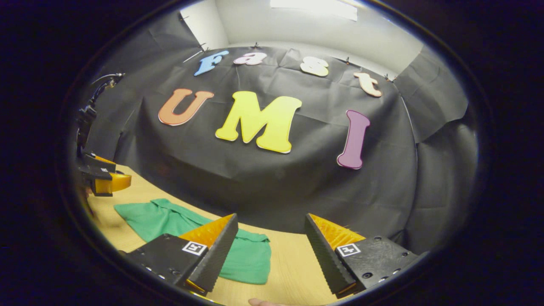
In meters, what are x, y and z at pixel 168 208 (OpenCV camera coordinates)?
(-0.360, 0.201, 0.329)

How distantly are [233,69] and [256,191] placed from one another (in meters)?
0.855

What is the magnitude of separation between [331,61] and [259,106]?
0.776m

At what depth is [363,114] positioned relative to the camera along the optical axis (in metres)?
0.587

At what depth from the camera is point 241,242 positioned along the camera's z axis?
30.2 centimetres

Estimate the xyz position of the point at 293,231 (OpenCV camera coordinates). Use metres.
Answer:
(0.087, 0.361, 0.492)

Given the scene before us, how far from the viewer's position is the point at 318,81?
2.198ft

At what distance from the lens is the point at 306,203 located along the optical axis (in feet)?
1.694

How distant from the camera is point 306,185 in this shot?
0.528 meters

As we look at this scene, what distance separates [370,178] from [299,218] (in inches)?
15.21

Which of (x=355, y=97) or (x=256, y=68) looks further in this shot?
(x=256, y=68)

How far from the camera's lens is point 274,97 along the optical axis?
2.039 ft

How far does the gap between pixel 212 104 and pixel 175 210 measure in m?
0.596

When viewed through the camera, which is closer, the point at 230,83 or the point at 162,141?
the point at 162,141

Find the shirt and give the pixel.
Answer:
(250,259)

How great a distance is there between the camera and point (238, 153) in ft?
1.811

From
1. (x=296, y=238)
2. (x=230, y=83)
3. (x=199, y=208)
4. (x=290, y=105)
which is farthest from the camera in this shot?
(x=230, y=83)

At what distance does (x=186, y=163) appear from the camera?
0.515 metres
